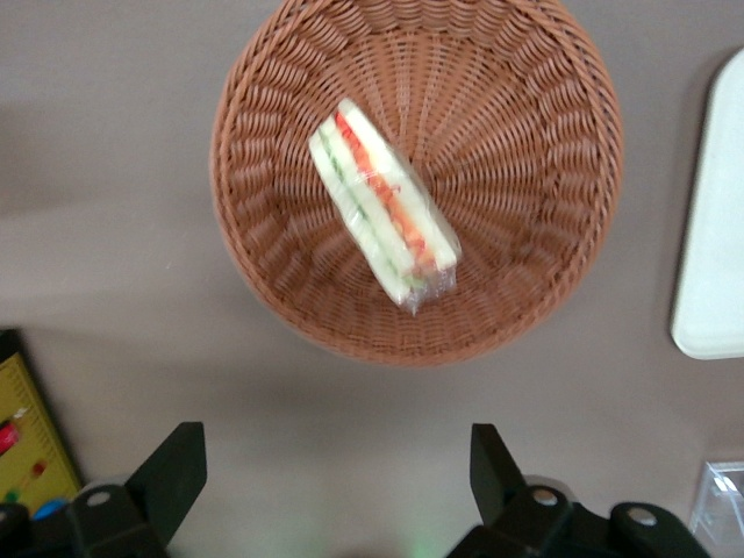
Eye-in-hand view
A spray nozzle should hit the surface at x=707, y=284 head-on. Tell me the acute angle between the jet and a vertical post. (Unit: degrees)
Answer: about 1°
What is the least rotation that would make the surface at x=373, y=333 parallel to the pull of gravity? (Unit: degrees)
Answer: about 32°
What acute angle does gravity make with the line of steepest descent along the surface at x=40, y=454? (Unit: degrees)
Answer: about 1°
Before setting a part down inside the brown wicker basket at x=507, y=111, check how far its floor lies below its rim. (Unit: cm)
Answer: about 4.4 centimeters
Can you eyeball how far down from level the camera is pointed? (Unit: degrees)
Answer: about 67°
